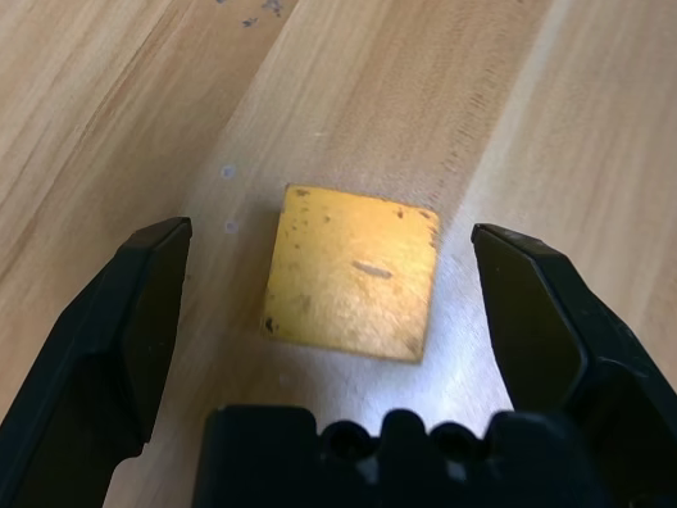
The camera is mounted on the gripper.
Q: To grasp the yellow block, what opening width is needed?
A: Approx. 38 millimeters
